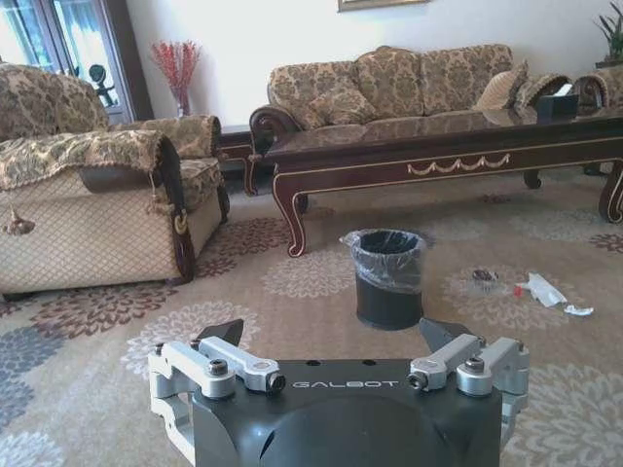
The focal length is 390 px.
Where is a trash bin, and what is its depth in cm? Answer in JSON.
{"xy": [394, 301], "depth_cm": 119.4}
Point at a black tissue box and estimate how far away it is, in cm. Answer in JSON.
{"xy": [552, 107], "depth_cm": 179.3}
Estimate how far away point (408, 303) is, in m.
1.203
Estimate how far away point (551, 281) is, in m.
1.391
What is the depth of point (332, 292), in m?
1.499
